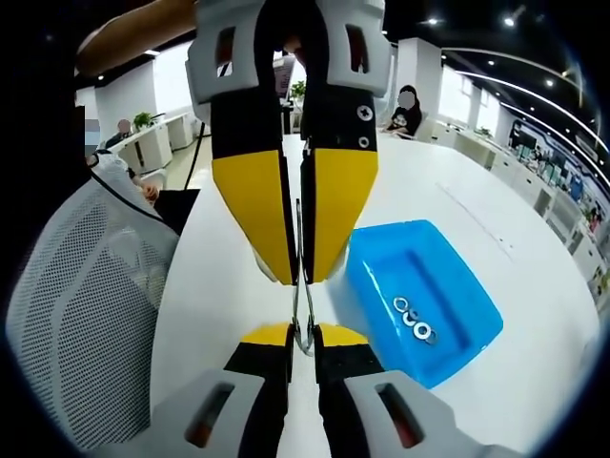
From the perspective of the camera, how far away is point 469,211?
1.151ft

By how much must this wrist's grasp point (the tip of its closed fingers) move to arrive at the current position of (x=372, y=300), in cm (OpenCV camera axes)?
(5.4, -0.2, 4.0)

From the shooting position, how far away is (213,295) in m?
0.200

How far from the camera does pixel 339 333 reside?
0.295 ft

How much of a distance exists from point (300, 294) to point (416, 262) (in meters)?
0.156

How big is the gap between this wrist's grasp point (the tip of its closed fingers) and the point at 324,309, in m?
0.073

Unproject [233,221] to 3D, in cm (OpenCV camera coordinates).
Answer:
(-11.4, -1.8, 30.1)

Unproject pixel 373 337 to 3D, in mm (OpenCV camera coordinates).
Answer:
(64, 100, 168)

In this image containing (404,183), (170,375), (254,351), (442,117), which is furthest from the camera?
(442,117)

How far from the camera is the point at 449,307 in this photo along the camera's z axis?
18.0 centimetres

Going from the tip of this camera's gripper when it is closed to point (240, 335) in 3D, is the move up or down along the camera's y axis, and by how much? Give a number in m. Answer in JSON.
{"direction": "down", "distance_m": 0.036}

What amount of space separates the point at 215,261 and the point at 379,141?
29.50 inches

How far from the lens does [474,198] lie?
0.402 metres

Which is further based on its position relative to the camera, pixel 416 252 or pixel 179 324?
pixel 416 252

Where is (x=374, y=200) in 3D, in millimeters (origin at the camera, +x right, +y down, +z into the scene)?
(125, -60, 357)

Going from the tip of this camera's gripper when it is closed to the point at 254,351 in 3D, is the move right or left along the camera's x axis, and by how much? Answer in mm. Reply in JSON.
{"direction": "left", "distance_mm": 27}

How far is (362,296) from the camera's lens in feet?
0.612

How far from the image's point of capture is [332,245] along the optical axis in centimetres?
6.7

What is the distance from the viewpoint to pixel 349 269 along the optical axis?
21.8cm

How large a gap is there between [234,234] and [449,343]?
30.9 cm

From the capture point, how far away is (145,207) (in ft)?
0.722

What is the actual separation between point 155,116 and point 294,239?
4659 millimetres

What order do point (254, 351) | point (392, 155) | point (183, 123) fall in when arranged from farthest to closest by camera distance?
point (183, 123), point (392, 155), point (254, 351)

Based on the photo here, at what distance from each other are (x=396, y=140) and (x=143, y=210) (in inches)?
36.73

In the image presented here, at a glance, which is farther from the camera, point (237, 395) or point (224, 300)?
point (224, 300)

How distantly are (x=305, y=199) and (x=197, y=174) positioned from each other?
2693mm

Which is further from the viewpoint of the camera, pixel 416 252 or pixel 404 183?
pixel 404 183
